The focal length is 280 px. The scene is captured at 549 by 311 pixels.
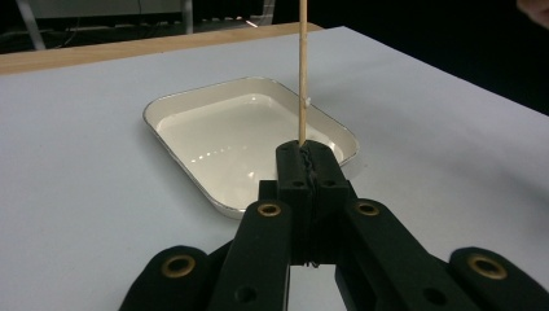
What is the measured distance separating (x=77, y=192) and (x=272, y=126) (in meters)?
0.17

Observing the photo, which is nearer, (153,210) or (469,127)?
(153,210)

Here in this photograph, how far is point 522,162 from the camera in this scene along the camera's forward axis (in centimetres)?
31.0

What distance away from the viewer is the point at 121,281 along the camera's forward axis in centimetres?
15.2

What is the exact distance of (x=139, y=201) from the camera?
19.2 centimetres

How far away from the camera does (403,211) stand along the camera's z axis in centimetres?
22.5

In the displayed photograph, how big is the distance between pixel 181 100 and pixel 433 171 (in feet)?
0.82

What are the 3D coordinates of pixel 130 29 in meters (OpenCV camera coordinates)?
(-0.977, -0.857, 1.887)

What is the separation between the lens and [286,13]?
132.1 cm

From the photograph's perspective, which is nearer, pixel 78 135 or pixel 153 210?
pixel 153 210

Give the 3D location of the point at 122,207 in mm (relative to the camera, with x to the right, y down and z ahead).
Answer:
(-101, 35, 186)

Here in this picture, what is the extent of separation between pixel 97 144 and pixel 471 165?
1.163 feet

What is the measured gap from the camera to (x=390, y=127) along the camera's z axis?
1.044 feet

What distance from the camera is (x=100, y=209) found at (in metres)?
0.18

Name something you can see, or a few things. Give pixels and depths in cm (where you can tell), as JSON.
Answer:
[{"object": "white tray", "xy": [194, 103], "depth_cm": 27.8}, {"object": "thin wooden skewer", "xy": [301, 71]}]

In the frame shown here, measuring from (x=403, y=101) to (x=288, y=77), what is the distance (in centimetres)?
15.7

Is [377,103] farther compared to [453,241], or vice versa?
[377,103]

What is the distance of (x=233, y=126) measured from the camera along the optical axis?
270 mm
